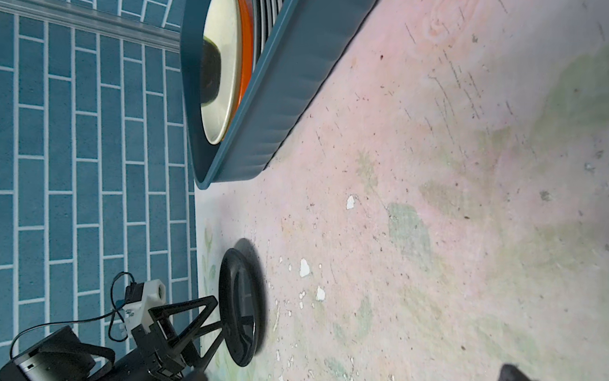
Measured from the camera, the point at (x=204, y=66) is 16in away.
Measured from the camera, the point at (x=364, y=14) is 9in away.
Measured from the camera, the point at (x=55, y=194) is 27in away.
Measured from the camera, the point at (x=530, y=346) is 5in away.
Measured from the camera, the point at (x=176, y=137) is 32in away.
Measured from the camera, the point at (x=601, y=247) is 5in away.
